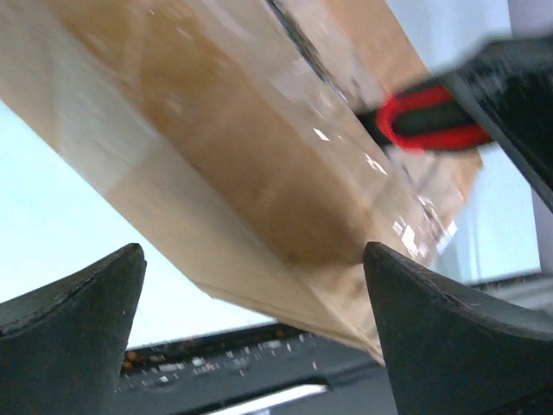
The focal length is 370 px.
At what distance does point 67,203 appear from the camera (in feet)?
0.916

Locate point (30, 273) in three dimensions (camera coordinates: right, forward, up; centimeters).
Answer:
(-18.0, 26.2, -4.8)

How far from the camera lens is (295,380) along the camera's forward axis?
37.1cm

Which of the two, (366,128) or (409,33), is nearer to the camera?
(366,128)

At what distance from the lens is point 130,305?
13.1 centimetres

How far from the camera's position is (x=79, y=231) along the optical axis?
0.926 ft

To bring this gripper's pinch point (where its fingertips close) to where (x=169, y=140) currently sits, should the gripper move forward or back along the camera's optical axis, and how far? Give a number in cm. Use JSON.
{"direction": "back", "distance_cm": 2.7}

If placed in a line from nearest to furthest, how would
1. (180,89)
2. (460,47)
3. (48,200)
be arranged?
1. (180,89)
2. (48,200)
3. (460,47)

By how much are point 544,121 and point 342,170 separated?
0.063 meters

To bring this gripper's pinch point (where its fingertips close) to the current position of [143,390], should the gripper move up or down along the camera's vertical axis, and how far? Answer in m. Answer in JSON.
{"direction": "down", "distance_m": 0.130}

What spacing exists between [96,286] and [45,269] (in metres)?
0.205

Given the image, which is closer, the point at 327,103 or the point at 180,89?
the point at 180,89

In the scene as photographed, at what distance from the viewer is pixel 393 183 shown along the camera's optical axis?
161mm

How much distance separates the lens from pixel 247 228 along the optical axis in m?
0.136

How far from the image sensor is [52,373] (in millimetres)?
81

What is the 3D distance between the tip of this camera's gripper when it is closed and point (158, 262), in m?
0.190

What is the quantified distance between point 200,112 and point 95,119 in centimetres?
6.1

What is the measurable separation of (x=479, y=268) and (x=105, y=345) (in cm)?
58.3

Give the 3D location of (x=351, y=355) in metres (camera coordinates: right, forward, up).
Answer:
(0.082, 0.412, -0.163)

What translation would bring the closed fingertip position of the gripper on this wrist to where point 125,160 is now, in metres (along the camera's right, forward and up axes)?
(-0.060, 0.020, 0.040)

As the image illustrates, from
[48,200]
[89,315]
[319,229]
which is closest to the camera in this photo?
[89,315]

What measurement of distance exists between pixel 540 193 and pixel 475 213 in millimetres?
511

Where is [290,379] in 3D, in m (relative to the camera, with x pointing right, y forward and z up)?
(0.014, 0.368, -0.170)

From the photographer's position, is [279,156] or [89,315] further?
[279,156]

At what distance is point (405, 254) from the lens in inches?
6.42

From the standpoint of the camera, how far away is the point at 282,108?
0.134m

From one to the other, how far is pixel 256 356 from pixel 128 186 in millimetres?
221
